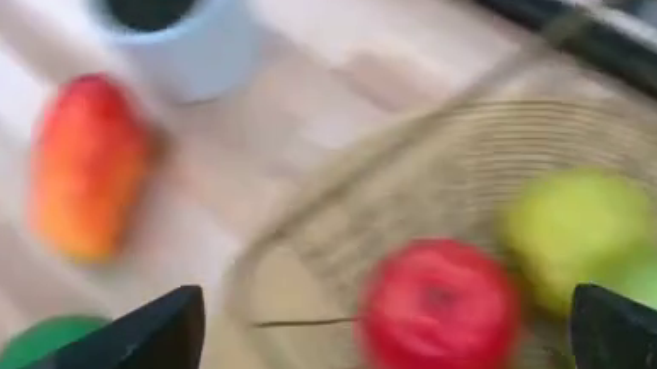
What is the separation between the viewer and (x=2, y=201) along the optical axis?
1.298ft

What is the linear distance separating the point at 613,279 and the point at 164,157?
288 mm

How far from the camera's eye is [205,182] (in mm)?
376

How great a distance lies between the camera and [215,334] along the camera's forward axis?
338 millimetres

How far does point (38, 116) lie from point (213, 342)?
22.2 cm

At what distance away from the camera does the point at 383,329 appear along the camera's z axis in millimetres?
263

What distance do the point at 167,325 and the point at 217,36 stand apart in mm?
293

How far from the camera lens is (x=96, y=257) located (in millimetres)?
337

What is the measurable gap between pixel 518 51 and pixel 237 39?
0.19 m

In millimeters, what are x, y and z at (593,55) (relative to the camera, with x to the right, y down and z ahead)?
(170, -83, 357)

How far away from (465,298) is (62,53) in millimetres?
359

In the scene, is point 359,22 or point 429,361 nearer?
point 429,361

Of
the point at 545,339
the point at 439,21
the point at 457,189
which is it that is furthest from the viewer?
the point at 439,21

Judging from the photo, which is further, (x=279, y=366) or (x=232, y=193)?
(x=232, y=193)

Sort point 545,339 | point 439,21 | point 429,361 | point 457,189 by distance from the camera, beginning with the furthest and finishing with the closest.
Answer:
point 439,21 → point 457,189 → point 545,339 → point 429,361

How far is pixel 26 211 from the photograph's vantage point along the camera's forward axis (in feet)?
1.28

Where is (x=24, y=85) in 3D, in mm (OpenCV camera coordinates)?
(-232, -75, 428)

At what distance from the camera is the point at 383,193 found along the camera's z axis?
0.35m

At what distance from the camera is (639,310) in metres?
0.09

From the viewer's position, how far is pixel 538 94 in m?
0.36

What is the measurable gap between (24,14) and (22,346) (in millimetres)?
283

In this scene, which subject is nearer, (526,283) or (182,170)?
(526,283)

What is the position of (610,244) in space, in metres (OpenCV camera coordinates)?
(0.129, 0.027, 0.249)
